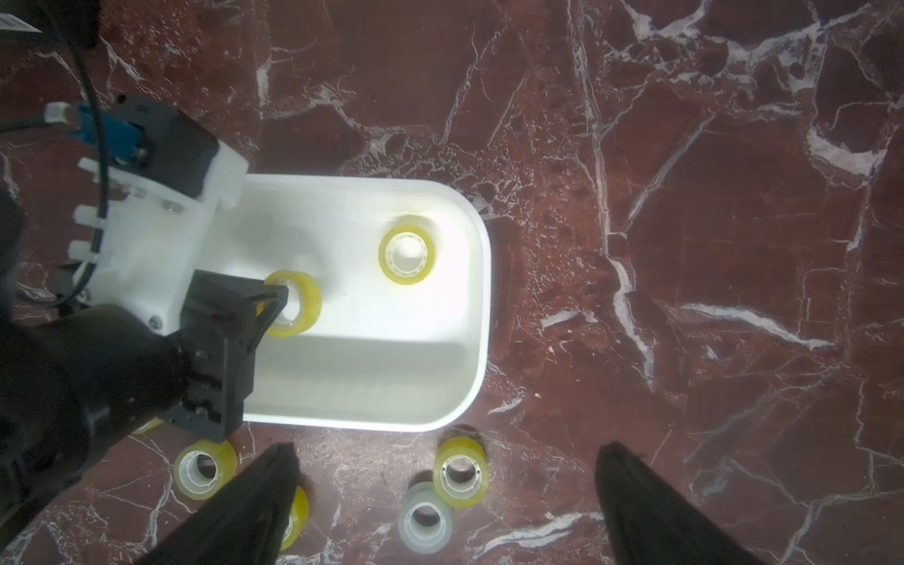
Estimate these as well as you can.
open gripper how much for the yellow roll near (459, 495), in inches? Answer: Best guess: 1.9 in.
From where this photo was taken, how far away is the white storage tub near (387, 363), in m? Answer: Looks like 0.284 m.
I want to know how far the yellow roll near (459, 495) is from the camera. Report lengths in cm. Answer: I'd say 27.2 cm.
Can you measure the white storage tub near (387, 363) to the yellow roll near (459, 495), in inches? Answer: Looks like 4.8 in.
